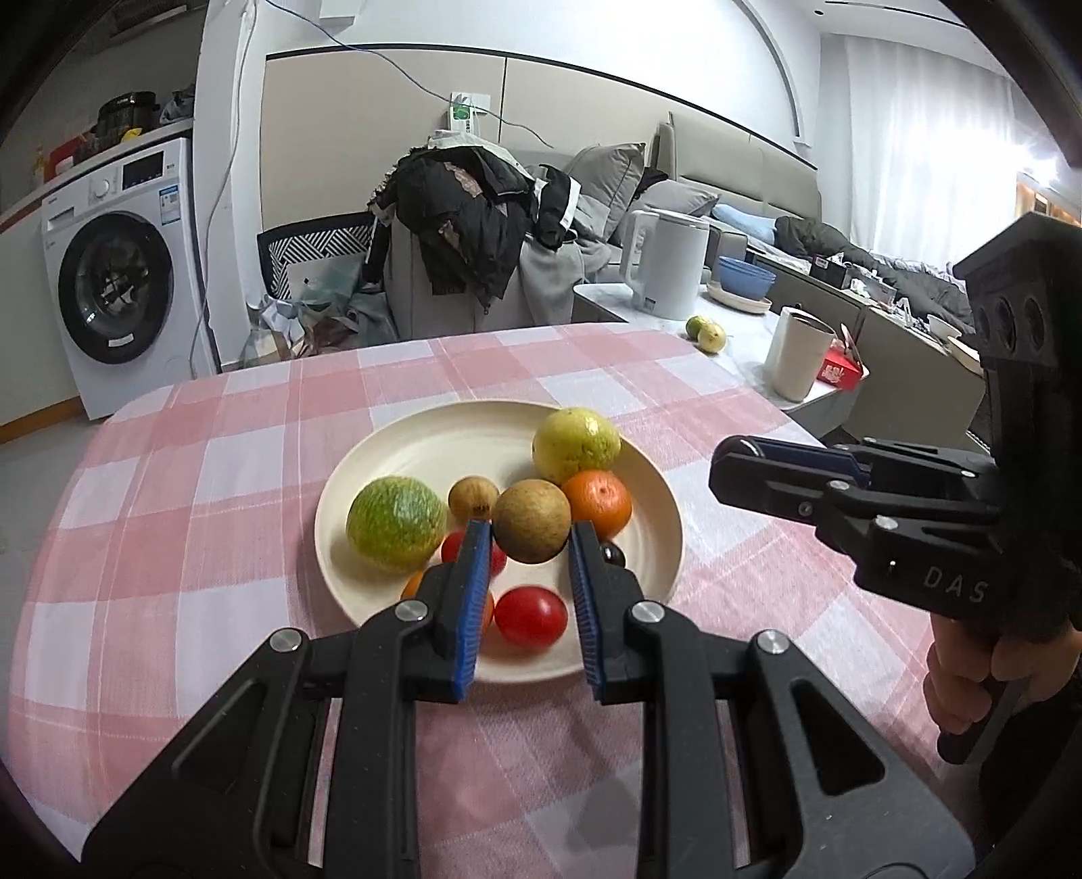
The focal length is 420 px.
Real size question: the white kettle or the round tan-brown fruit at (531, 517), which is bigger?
the white kettle
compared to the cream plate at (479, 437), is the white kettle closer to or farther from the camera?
farther
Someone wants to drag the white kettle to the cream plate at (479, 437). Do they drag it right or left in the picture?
left
